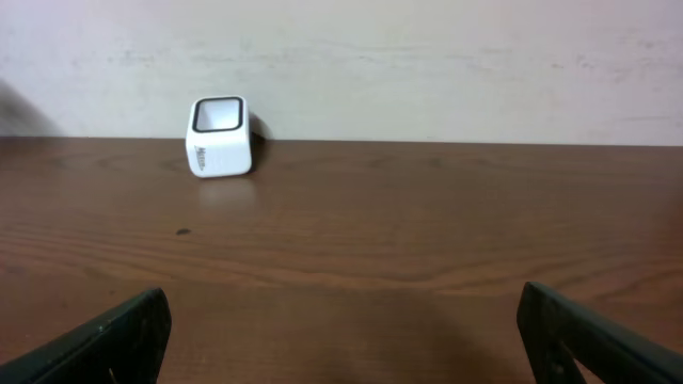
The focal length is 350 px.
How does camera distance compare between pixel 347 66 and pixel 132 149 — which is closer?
pixel 347 66

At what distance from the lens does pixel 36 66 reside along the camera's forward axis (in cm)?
60.0

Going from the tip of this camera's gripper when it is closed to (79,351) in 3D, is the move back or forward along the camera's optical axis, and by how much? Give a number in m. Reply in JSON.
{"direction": "back", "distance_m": 0.029}

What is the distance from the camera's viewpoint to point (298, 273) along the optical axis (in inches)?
13.27

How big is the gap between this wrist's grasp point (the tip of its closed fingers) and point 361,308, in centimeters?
21.7

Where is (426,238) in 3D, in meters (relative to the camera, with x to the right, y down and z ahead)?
(0.097, 0.053, 0.381)

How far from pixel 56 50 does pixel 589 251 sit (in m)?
0.83

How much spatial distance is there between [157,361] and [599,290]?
365mm

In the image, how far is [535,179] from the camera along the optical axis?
19.12 inches

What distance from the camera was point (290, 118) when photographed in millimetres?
608

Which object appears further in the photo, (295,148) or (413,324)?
(295,148)

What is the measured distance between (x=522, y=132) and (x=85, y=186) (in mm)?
687

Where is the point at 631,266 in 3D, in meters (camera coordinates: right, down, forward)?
(0.289, 0.075, 0.338)

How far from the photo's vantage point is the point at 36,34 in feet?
1.87

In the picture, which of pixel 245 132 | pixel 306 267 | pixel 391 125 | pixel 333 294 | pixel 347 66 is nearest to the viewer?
pixel 333 294

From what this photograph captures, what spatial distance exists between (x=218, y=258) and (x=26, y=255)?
0.21 metres

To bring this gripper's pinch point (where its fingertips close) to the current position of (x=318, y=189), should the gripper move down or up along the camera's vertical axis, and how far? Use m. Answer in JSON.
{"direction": "up", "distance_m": 0.036}

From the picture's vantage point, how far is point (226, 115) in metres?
0.52

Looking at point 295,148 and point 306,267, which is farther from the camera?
point 295,148

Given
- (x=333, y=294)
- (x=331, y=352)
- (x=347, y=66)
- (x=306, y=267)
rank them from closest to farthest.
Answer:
(x=331, y=352), (x=333, y=294), (x=306, y=267), (x=347, y=66)

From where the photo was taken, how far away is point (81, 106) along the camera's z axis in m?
0.63

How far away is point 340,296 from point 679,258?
34.3cm

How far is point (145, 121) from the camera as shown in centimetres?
63.5

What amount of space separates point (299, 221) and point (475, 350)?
22.9 centimetres

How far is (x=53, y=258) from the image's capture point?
36.2 centimetres

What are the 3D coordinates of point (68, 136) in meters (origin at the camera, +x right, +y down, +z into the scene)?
(-0.524, -0.106, 0.667)

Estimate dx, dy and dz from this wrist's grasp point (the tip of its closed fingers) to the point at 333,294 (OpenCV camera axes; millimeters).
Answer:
(-4, 60, 219)
